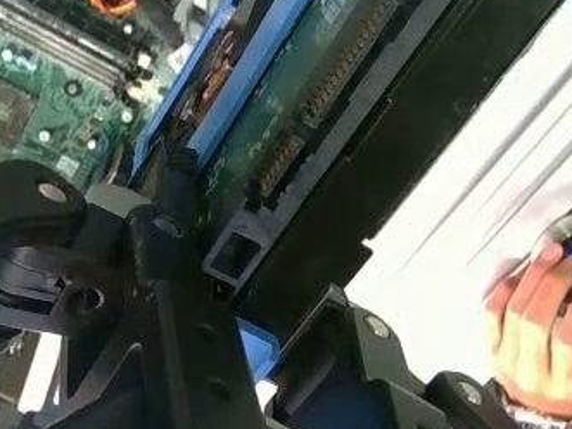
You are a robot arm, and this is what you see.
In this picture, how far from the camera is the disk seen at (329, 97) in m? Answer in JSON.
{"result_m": 0.123}
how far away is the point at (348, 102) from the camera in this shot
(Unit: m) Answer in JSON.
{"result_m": 0.121}
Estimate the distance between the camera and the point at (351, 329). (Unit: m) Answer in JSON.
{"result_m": 0.128}
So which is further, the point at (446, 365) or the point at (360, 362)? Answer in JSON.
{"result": "point at (446, 365)"}
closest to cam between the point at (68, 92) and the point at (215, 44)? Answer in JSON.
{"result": "point at (215, 44)"}
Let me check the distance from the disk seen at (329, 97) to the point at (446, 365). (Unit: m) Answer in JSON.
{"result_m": 0.517}
